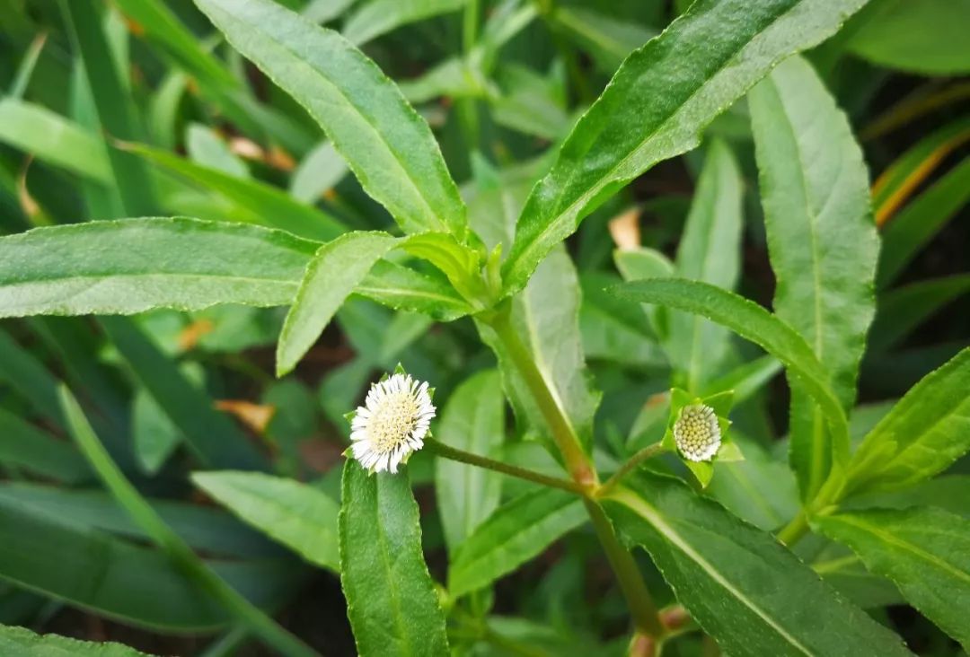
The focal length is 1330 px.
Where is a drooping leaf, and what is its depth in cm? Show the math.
Pixel: (815, 243)
Edge pixels: (799, 57), (819, 487)
Span in pixels = √((819 - 799)² + (487 - 57)²) = 430 px
Actual span ≈ 4.4 cm
Depth = focal length · actual span / span in pixels = 1330 · 4.4 / 430 = 13.6 cm
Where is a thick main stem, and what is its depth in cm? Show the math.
Pixel: (580, 475)
Edge pixels: (501, 312), (658, 635)
Span in pixels = √((658 - 501)² + (635 - 312)²) = 359 px
Actual span ≈ 3.4 cm
Depth = focal length · actual span / span in pixels = 1330 · 3.4 / 359 = 12.6 cm
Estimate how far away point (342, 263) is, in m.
0.103
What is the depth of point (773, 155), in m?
0.139
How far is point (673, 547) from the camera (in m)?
0.118
